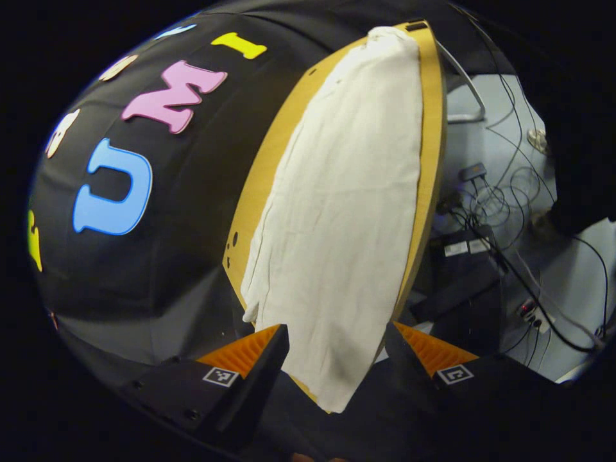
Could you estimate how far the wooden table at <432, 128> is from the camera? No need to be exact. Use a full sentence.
The wooden table at <432, 128> sits 0.16 metres from the camera.
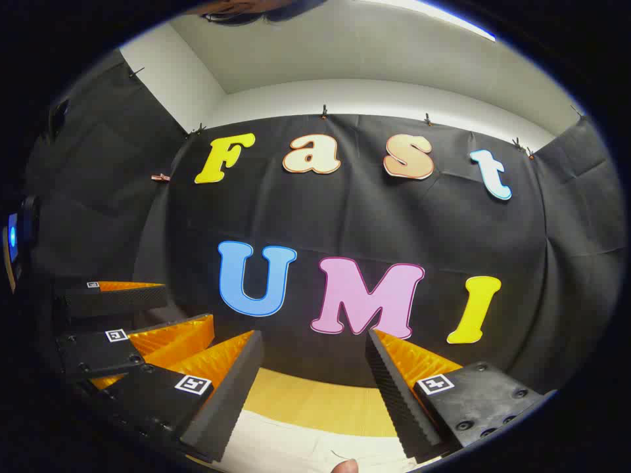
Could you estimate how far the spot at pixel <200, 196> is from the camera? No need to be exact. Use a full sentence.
The spot at pixel <200, 196> sits 0.80 metres from the camera.
